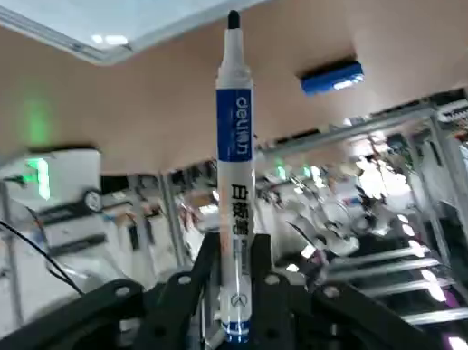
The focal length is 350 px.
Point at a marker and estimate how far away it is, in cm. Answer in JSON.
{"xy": [234, 80], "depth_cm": 12.9}
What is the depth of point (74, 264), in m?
0.71
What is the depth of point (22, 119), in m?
0.52
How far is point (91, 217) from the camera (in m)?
0.74
